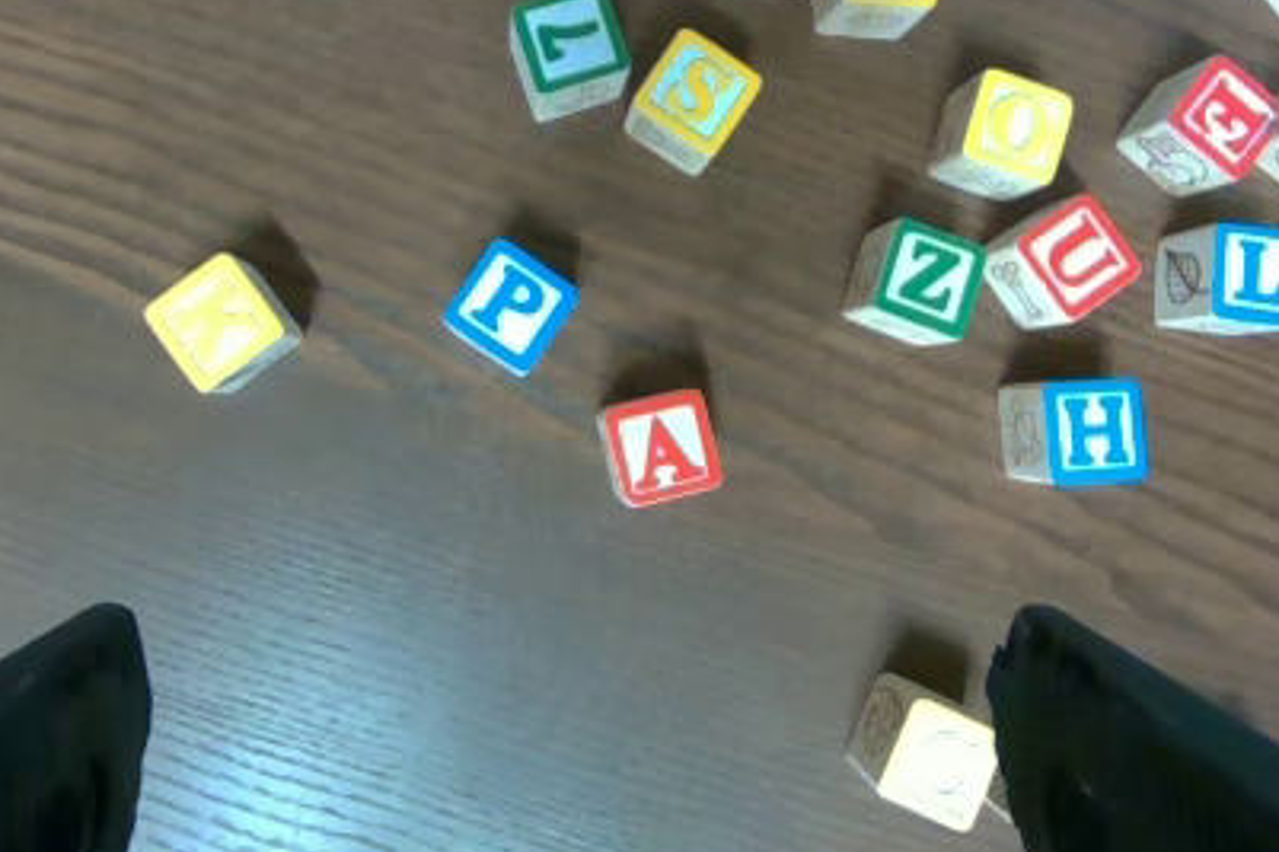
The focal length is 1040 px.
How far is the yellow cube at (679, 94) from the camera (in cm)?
31.5
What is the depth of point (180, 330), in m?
0.30
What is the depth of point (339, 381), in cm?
32.9
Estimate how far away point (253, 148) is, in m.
0.34
